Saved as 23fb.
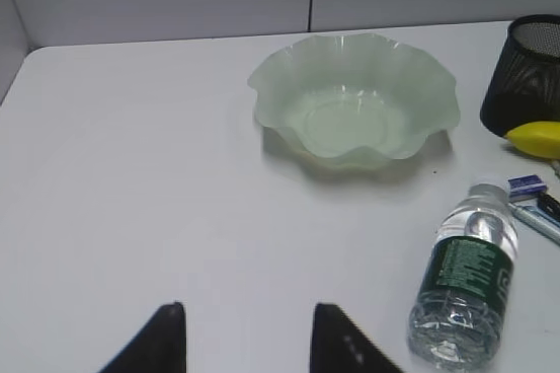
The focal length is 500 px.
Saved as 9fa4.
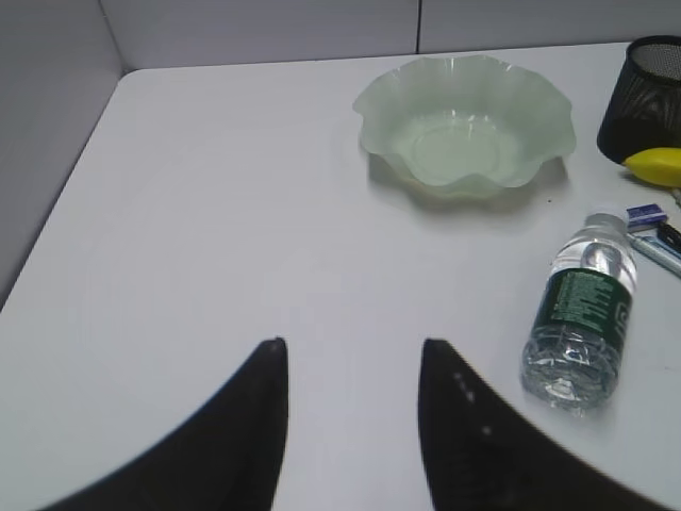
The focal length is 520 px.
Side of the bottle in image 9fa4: right.
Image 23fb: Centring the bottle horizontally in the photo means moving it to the left.
